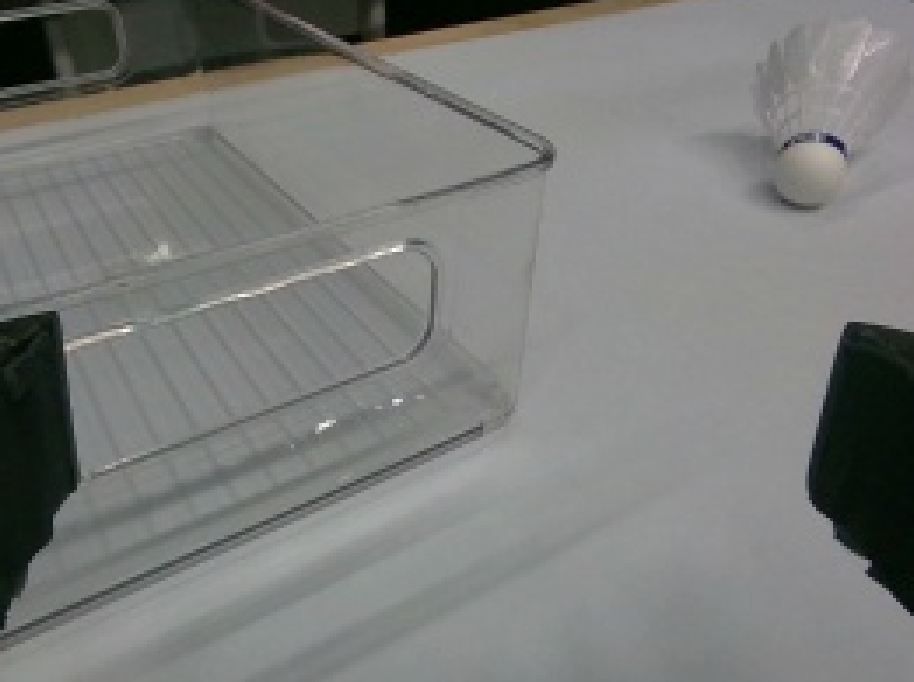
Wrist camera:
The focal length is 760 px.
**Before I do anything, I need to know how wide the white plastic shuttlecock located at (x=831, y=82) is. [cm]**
5.4

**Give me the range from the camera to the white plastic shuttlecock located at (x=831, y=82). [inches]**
12.2

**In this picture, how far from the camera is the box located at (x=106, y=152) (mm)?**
360

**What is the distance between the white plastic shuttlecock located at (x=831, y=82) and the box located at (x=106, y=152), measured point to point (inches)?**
12.6

